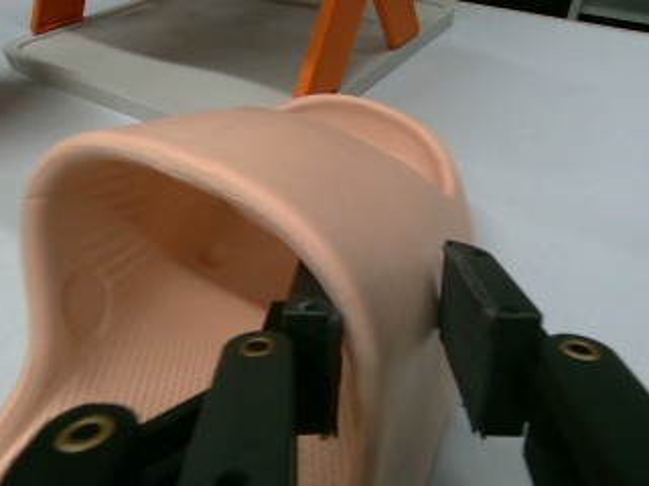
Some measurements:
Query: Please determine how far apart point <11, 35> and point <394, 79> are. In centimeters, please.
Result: Around 32 cm, point to point.
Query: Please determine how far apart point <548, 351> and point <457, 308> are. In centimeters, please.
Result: Around 2 cm, point to point.
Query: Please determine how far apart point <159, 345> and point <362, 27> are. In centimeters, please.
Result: Around 29 cm, point to point.
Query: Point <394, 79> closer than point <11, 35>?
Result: yes
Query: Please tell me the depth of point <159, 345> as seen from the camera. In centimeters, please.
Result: The camera is 14 cm from point <159, 345>.
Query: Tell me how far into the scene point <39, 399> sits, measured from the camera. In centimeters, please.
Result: Looks like 12 cm.
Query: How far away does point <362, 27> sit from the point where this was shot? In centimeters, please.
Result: Around 33 cm.
